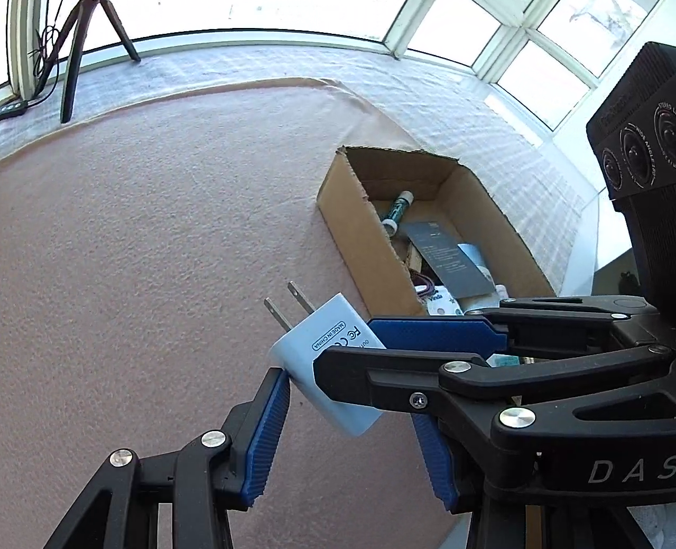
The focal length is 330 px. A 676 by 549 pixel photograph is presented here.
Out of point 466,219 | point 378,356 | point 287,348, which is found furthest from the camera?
point 466,219

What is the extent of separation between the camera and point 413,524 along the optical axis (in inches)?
6.74

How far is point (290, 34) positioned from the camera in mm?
573

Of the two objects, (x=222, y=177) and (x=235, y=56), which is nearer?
(x=222, y=177)

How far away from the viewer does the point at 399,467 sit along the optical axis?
0.194 meters

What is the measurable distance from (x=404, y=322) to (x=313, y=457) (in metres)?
0.116

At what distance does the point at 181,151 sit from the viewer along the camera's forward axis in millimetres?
284

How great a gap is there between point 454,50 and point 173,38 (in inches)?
43.39

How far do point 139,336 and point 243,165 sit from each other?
0.194 meters

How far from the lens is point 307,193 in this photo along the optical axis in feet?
1.017

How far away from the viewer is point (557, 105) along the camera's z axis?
3.590ft

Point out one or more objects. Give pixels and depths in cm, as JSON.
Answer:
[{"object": "box", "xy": [348, 226], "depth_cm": 25.8}]

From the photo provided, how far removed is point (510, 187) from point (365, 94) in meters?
0.318

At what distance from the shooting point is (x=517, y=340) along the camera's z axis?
0.383ft

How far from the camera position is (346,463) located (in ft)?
0.607

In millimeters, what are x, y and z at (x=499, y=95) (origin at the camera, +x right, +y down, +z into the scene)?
(714, -821, 1179)

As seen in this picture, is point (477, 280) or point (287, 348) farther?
point (477, 280)

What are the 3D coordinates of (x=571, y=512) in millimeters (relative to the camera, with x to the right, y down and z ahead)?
(40, 41, 33)
